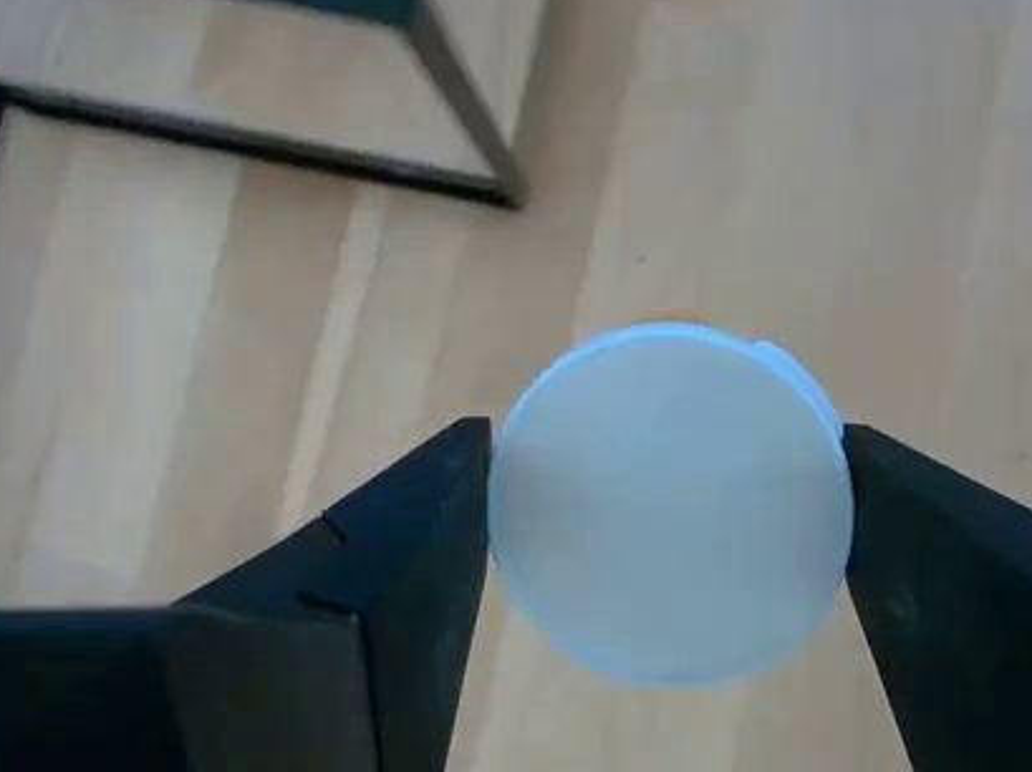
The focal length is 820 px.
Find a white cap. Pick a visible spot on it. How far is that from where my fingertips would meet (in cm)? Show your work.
Where the fingertips would meet: pixel (672, 468), depth ≈ 11.0 cm
White cap: pixel (672, 498), depth ≈ 9.7 cm
Forward = object depth − fingertip depth = 9.7 − 11.0 = -1.3 cm
Right of the fingertips ≈ -0.1 cm
Down from the fingertips ≈ 0.2 cm
Total distance = √(forward² + right² + down²) = √((-1.3)² + (-0.1)² + 0.2²) = 1.3 cm
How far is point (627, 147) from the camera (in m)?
0.317
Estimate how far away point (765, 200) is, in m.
0.315
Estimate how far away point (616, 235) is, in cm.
31.5
